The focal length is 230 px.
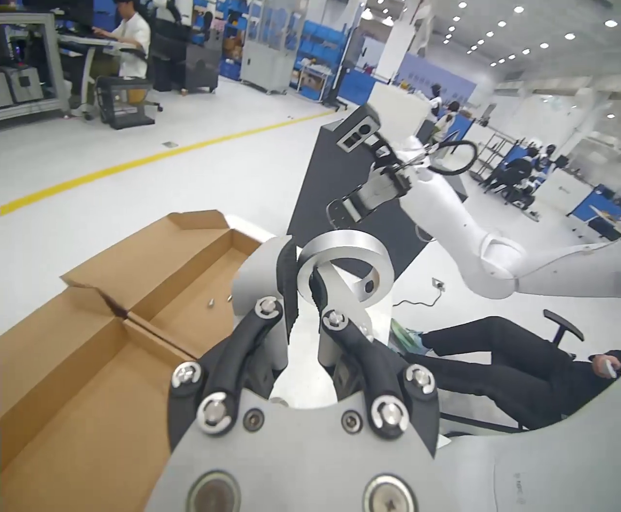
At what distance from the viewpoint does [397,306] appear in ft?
5.569

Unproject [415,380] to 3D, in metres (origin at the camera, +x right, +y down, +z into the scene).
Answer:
(0.036, 0.039, 0.073)

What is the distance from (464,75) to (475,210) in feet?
15.840

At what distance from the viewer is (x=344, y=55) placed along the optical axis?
5349 millimetres

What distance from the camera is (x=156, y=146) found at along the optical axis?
2332 millimetres

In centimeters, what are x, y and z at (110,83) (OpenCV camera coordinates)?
(-191.2, -175.5, 212.9)

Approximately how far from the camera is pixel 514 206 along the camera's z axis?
476.8 centimetres

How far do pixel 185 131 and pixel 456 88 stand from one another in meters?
6.737

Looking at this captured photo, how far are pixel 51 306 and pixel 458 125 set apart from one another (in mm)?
7430

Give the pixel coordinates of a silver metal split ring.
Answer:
[342,239]

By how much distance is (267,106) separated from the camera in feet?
15.456

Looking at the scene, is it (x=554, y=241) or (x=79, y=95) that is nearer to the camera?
(x=79, y=95)

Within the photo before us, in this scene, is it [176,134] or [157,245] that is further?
[176,134]

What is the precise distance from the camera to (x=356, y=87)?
5963mm

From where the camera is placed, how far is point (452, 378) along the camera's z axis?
1.001 meters

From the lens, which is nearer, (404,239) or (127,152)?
(404,239)

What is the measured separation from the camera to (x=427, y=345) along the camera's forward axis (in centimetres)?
135.5

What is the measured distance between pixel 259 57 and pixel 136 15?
356.2 cm
